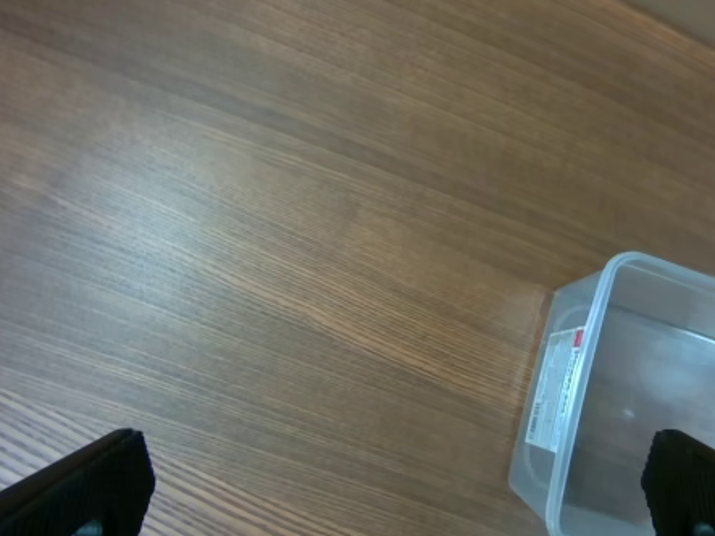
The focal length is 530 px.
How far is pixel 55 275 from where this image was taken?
38.4 cm

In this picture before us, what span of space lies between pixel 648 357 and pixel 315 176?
30.3cm

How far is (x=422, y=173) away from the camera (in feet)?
1.366

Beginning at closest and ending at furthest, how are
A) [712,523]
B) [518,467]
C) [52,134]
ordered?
[712,523], [518,467], [52,134]

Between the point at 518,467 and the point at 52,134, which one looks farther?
the point at 52,134

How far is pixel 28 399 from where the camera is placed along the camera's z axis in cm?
36.9

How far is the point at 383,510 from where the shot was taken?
1.219ft

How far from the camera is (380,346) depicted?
39.1cm

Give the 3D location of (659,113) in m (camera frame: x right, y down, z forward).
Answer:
(0.269, -0.137, 0.443)

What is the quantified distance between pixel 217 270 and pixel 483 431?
0.230 metres

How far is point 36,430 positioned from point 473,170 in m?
0.364

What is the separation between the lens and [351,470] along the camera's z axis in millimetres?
375

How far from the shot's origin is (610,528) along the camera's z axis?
0.379 meters

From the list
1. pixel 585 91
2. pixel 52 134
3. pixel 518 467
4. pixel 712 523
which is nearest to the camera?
pixel 712 523

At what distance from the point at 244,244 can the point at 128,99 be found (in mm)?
142

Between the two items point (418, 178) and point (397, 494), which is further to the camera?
point (418, 178)

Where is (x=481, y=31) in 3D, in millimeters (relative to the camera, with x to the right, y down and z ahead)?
(107, -203, 442)

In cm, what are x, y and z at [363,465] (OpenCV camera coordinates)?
(0.5, 14.2, 37.6)

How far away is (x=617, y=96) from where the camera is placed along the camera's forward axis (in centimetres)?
44.2

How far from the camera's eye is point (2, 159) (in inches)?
15.56

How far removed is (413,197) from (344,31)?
0.494ft

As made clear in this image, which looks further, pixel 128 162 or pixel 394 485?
pixel 128 162

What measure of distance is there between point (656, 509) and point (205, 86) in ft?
1.349
